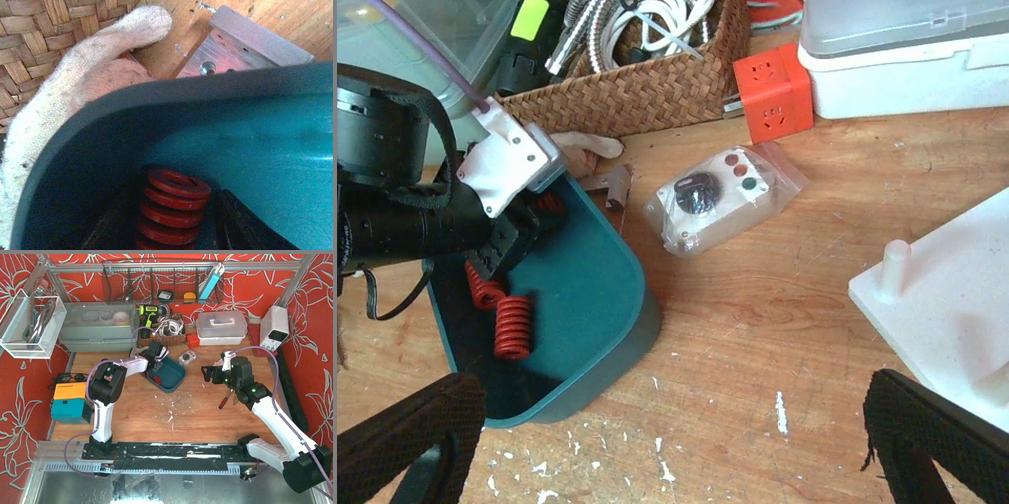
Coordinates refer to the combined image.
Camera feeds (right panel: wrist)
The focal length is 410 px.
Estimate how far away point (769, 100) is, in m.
0.353
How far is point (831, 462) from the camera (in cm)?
25.3
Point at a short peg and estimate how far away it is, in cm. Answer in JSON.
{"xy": [895, 270], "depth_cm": 24.1}
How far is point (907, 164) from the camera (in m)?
0.335
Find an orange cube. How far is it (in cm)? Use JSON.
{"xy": [774, 80], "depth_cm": 35.1}
